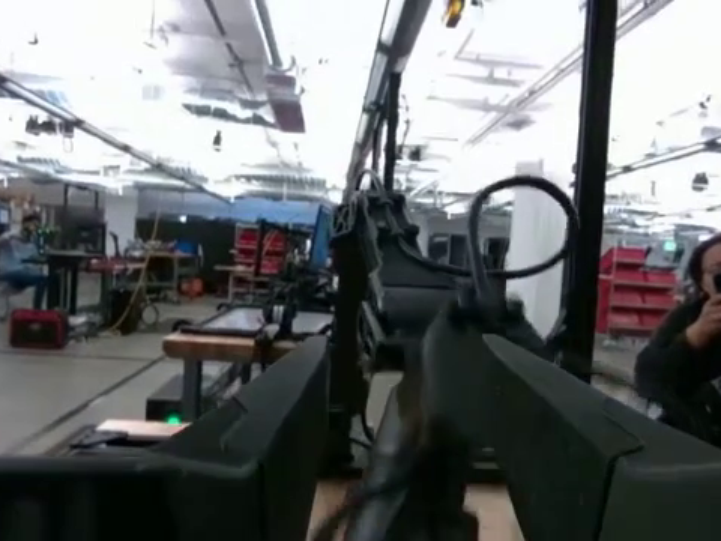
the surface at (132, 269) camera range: 5.7 metres
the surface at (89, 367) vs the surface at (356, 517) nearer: The surface at (356, 517)
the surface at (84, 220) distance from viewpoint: 5.4 metres
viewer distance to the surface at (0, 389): 3.5 metres
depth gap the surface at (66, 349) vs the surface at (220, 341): 3.0 metres
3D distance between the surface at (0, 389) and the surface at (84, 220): 2.4 metres
